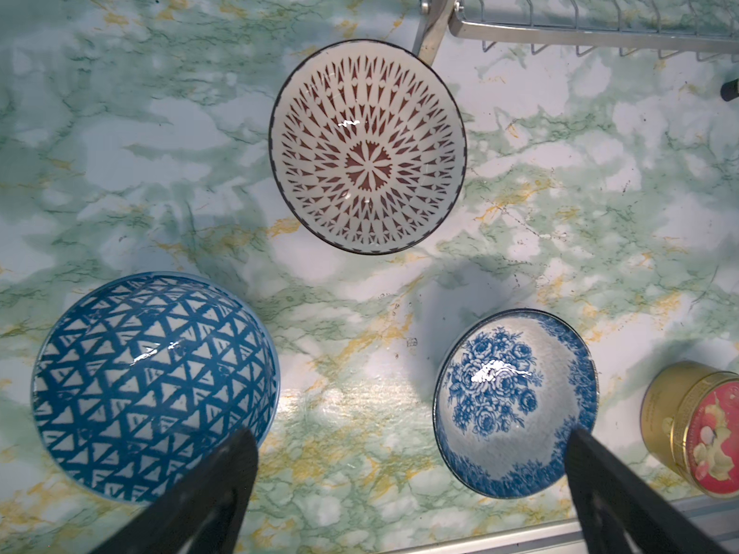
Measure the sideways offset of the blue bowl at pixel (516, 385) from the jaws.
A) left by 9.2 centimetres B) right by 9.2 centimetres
B)
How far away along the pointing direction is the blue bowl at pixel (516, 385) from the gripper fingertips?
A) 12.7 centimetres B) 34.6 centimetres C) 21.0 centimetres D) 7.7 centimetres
A)
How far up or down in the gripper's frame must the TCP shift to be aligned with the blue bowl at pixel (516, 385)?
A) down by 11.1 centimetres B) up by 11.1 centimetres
A)
